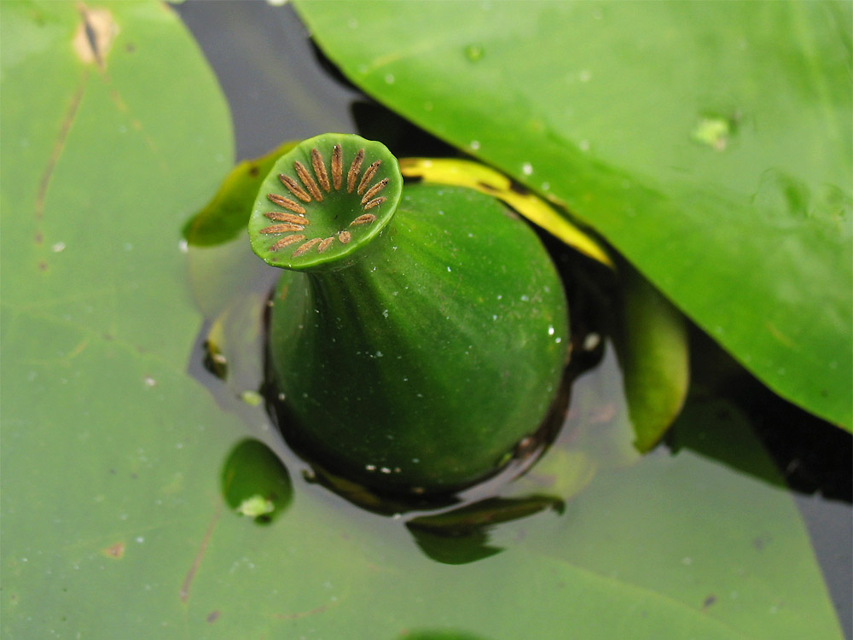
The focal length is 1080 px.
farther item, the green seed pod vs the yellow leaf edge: The yellow leaf edge
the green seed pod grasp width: 3 centimeters
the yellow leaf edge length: 3 centimeters
